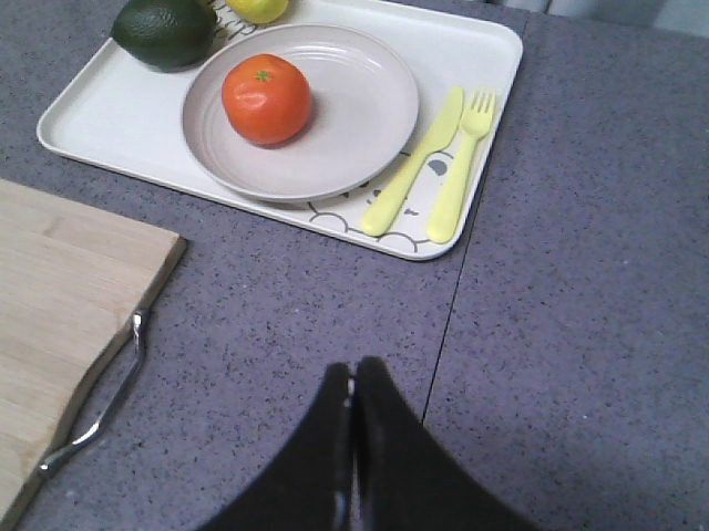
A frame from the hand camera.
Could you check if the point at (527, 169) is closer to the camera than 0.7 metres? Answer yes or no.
Yes.
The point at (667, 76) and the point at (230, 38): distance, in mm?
About 407 millimetres, straight-line.
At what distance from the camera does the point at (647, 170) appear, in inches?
Looks like 17.3 inches.
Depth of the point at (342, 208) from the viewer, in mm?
Its depth is about 429 millimetres.
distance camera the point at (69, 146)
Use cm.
47.4 centimetres, roughly.
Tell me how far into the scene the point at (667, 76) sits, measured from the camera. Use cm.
49.1 centimetres or so.
